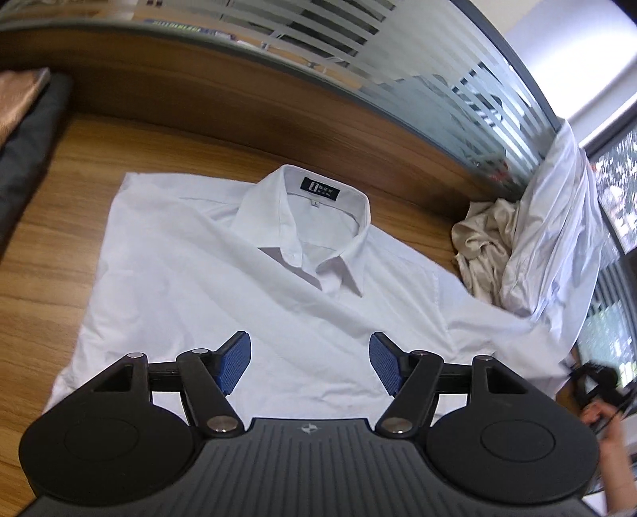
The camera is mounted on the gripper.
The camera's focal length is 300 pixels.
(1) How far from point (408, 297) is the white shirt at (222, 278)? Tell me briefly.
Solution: Just about 27.1 centimeters.
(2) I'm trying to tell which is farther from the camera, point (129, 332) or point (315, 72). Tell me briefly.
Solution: Point (315, 72) is the more distant one.
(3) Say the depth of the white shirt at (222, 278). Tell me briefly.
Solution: Estimated at 29.1 centimeters.
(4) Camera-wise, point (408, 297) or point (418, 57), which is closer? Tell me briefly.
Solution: Point (418, 57) sits closer.
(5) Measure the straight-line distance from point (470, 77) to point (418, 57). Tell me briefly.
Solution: Roughly 9.7 centimeters.
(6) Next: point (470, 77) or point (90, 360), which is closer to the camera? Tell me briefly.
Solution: It looks like point (90, 360) is nearer.
